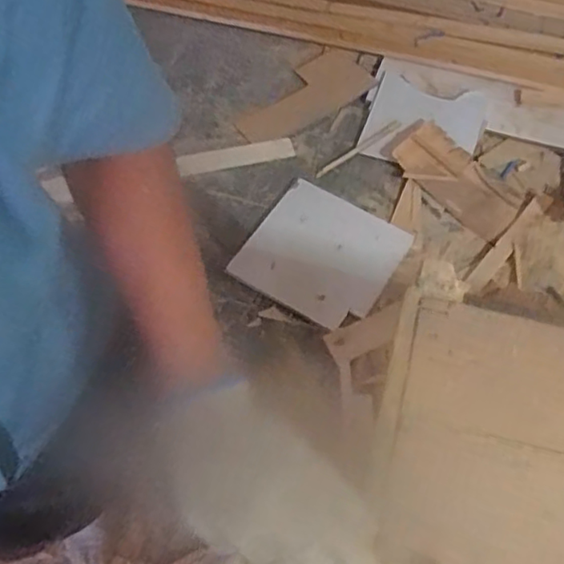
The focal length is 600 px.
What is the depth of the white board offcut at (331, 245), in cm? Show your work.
Edge pixels: (260, 222), (383, 290)
True size ≈ 36.9 cm
Apparent size = √((383 - 260)² + (290 - 222)²) = 141 px
Depth = focal length · true size / apparent size = 600 · 36.9 / 141 = 157.0 cm
